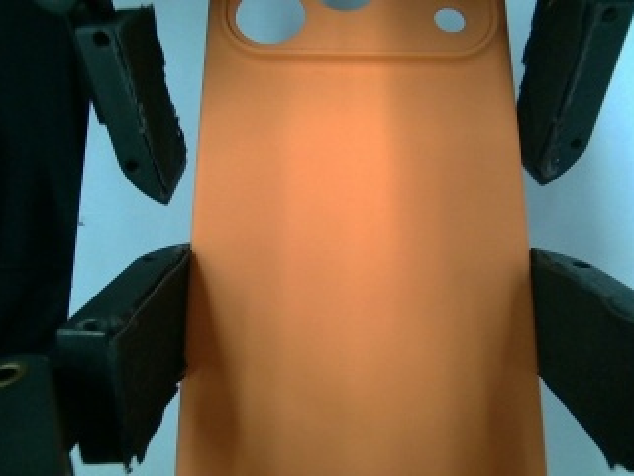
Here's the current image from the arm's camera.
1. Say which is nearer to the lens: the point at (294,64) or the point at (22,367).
The point at (22,367)
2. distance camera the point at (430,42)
~90mm
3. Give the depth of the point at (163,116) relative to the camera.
~106mm
